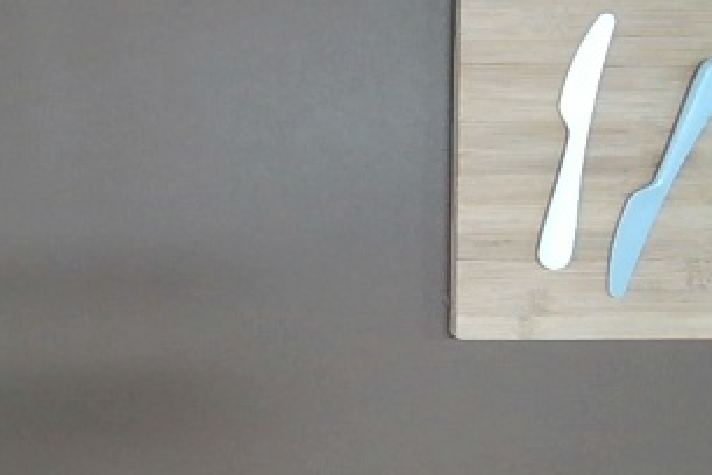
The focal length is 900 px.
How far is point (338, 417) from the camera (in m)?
0.63
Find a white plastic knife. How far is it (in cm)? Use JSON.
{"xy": [580, 91], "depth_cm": 59.8}
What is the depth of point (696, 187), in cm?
60.6
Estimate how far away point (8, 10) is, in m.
0.60
